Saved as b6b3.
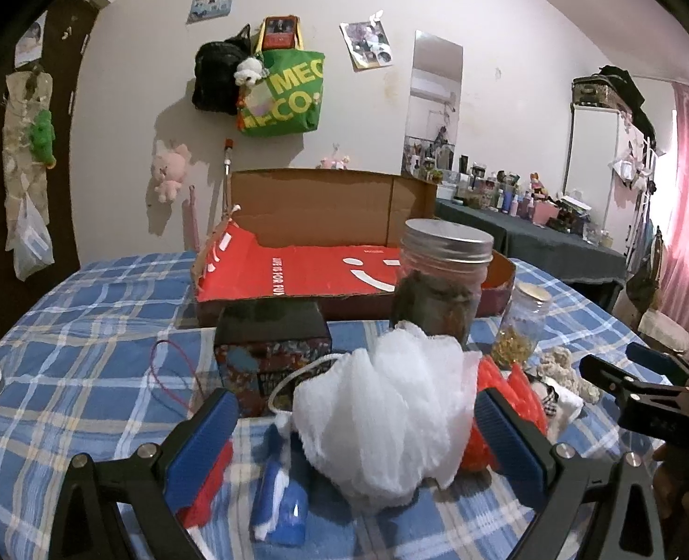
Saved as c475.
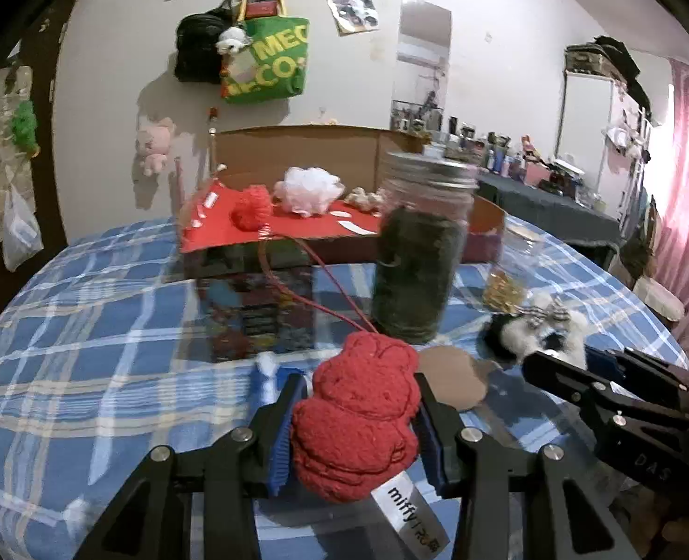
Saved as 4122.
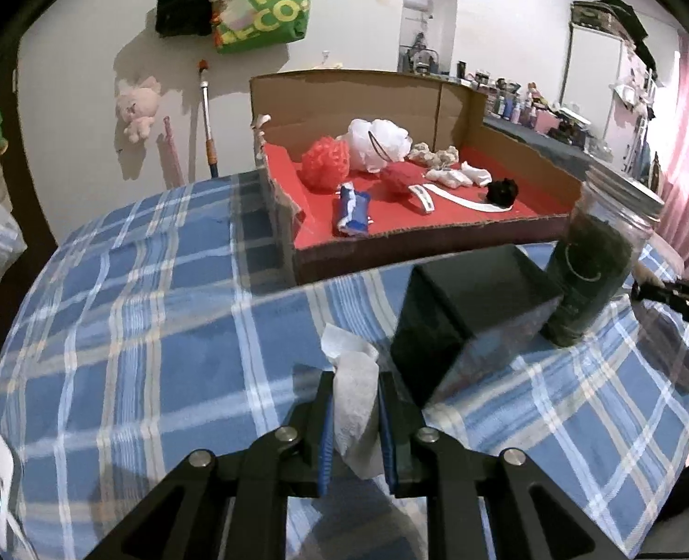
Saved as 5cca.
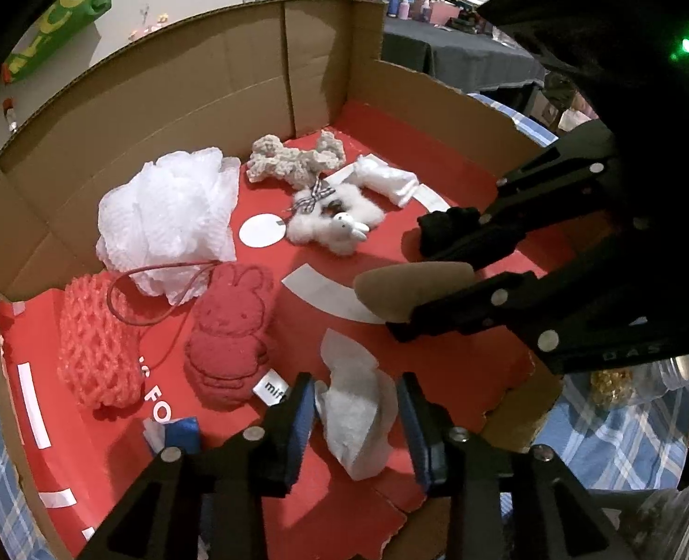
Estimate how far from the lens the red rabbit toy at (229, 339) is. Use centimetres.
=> 11.1 cm
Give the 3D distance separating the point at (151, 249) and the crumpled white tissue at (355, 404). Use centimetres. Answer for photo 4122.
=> 24.5 cm
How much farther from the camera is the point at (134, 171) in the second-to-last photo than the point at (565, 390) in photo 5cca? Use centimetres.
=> 77.7 cm
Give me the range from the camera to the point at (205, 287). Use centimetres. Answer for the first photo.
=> 26.6 cm
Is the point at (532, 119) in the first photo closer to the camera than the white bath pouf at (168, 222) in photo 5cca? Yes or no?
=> No
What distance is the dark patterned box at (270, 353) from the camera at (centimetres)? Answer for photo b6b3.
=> 15.2 cm
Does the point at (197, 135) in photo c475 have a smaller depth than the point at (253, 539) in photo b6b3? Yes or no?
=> No
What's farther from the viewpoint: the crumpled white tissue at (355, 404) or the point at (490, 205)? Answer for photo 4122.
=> The point at (490, 205)
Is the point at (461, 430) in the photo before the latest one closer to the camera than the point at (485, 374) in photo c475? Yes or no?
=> Yes
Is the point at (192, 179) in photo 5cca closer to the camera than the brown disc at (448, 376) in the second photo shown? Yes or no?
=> Yes
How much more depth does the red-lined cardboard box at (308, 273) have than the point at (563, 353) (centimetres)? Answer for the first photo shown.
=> 18.7 cm
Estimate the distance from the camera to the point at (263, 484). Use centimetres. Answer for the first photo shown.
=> 11.4 cm
